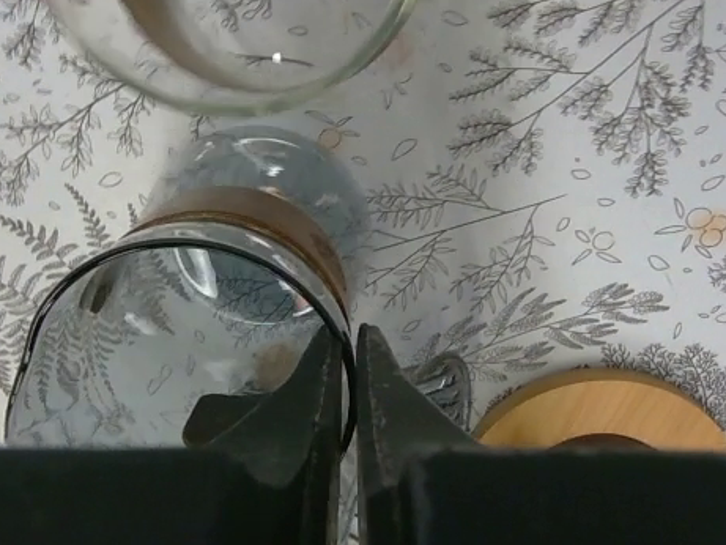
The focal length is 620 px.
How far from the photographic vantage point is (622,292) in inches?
10.02

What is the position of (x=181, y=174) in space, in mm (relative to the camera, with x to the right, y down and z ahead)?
(-75, -41, 253)

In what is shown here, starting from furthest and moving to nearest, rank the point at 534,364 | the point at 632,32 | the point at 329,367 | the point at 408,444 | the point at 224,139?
the point at 534,364 → the point at 224,139 → the point at 632,32 → the point at 329,367 → the point at 408,444

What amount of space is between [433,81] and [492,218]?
0.059 metres

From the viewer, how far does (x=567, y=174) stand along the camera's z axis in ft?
0.788

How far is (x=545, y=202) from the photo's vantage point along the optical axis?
245 millimetres

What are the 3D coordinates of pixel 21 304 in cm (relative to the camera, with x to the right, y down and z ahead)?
(-15.7, 1.5, 28.0)

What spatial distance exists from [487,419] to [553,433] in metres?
0.028

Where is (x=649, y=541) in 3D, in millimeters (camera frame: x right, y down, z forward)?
(14, 13, 31)

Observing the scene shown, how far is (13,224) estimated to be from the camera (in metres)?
0.267

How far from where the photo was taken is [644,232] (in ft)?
0.805

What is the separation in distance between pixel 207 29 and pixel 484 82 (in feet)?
0.353

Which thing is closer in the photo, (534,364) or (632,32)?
(632,32)

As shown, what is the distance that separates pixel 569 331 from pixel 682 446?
68mm

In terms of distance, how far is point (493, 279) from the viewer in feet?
0.844

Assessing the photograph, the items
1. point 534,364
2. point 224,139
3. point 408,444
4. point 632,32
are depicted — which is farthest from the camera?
point 534,364

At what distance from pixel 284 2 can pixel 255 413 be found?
0.182 m

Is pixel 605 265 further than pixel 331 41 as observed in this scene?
Yes

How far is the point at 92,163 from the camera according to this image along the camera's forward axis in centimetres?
25.4

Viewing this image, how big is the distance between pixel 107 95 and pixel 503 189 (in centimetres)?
16.3

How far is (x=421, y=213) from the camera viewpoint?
250mm

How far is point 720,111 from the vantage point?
22.8 cm
